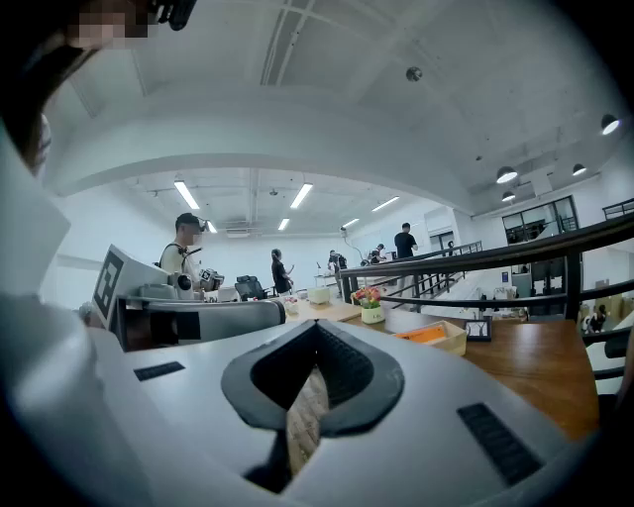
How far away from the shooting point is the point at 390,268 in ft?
3.029

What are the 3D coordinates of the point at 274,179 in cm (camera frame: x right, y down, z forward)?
(-110.6, -180.2, 358.5)

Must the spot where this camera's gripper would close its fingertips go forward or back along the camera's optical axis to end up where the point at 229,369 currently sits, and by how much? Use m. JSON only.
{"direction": "back", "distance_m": 0.058}

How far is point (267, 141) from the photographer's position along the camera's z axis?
1307mm

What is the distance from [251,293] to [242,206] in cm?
287.5

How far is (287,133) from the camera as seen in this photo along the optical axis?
1.403 metres

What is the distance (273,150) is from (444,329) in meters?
1.804

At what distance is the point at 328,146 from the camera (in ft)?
5.205

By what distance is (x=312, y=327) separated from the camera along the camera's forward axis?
10.0 cm

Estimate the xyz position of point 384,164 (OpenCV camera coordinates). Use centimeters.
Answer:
(98.9, -125.5, 194.3)

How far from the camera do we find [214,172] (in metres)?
2.770

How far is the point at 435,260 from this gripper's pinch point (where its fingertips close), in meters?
0.815

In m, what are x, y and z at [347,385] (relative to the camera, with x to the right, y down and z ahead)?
(0.017, 0.079, 0.069)

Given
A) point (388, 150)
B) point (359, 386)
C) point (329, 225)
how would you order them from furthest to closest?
point (329, 225), point (388, 150), point (359, 386)

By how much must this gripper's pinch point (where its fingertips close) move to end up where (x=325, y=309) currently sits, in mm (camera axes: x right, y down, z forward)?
(62, 387, 950)

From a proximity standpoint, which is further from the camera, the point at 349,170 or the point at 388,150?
the point at 388,150

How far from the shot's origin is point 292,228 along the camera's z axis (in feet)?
18.475

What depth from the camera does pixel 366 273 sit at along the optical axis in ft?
3.797

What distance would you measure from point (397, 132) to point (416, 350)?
3.495 meters

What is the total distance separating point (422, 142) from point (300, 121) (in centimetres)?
266.3

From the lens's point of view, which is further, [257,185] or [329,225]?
[329,225]

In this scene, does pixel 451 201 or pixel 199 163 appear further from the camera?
pixel 451 201

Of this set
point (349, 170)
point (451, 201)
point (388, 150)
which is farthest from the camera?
point (451, 201)

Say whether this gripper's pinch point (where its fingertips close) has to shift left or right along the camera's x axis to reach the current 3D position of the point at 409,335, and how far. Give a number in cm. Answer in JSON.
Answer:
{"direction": "right", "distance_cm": 26.7}

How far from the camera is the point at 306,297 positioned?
58.73 inches

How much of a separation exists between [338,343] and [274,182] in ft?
13.876

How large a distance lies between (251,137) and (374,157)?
1.629 metres
